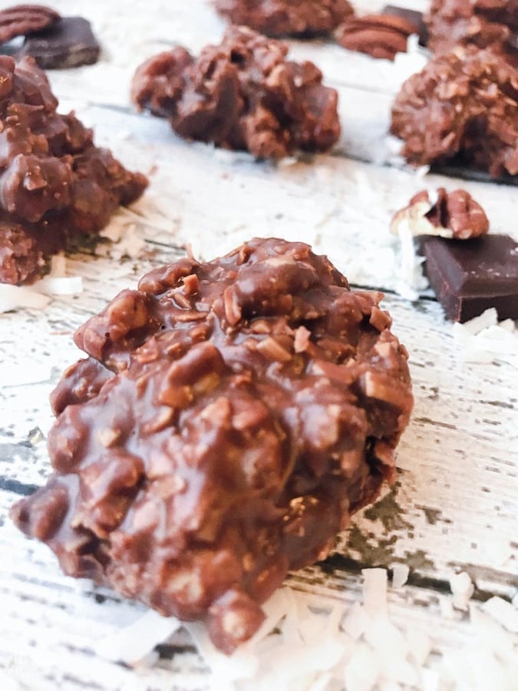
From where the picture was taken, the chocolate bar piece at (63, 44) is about 32.6 cm away.
